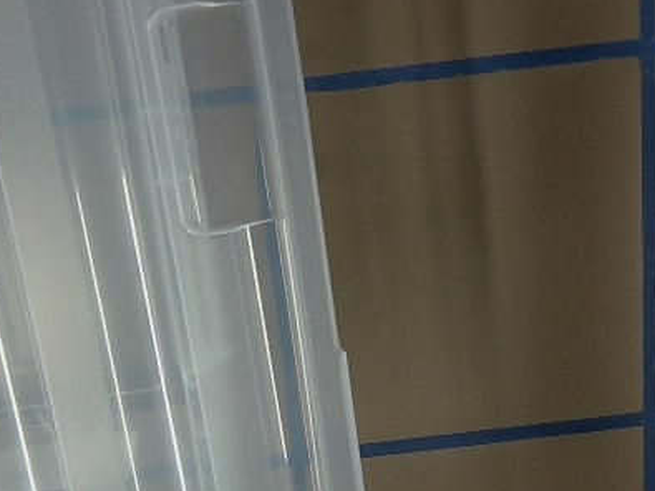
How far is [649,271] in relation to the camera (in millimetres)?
513

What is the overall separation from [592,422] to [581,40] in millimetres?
245

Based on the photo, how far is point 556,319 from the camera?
51.2 centimetres

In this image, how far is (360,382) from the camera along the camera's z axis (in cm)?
50.5

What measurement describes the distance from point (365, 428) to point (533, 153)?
0.673 ft

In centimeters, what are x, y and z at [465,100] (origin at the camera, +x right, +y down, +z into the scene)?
(8.3, -8.8, 48.3)

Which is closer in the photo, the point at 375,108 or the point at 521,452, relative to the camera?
the point at 375,108

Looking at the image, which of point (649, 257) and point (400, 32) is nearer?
point (400, 32)

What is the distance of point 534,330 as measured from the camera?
51.2 centimetres

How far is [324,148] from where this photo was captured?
1.567 feet

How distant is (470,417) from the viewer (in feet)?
1.70

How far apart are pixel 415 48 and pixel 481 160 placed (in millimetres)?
79

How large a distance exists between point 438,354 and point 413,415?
4.5 centimetres

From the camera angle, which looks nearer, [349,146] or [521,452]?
[349,146]

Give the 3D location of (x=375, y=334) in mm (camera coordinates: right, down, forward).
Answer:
(31, 57, 501)

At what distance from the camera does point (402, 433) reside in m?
0.51

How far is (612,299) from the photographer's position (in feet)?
1.69

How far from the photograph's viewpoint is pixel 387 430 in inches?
20.18

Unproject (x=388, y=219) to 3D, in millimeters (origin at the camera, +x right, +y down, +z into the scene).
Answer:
(38, -16, 489)

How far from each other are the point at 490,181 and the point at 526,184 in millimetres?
23

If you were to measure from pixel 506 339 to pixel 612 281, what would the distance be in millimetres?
76
